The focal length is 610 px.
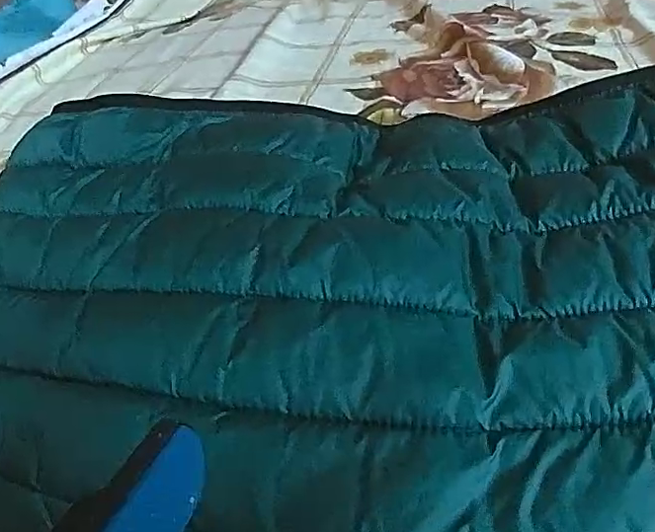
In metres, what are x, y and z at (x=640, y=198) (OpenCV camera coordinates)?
(0.120, -0.026, 0.213)

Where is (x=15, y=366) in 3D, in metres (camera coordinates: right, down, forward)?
(-0.132, 0.041, 0.228)

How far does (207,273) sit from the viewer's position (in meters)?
0.219

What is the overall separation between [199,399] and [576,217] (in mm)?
153

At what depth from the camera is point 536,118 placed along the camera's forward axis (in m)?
0.279

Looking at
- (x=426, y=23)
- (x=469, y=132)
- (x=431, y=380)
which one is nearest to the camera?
(x=431, y=380)

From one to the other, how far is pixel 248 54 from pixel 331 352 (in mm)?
565

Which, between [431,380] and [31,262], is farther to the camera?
[31,262]

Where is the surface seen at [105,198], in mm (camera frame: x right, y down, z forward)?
(-107, -31, 278)

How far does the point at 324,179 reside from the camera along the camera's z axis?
0.840ft

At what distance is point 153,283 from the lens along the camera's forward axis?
0.226 metres

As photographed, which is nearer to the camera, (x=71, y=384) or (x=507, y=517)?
(x=507, y=517)

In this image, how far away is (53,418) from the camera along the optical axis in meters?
0.207

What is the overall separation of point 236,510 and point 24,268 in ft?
0.536

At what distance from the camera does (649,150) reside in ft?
0.742

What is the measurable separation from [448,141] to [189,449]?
0.204 metres

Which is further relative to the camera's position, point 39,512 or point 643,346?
point 39,512

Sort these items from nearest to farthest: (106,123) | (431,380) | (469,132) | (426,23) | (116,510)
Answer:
(116,510) < (431,380) < (469,132) < (106,123) < (426,23)

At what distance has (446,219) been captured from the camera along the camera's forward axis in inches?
8.96

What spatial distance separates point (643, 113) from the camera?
0.805 feet

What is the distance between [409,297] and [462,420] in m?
0.047

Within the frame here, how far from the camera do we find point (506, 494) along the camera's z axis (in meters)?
0.157

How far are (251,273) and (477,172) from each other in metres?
0.105
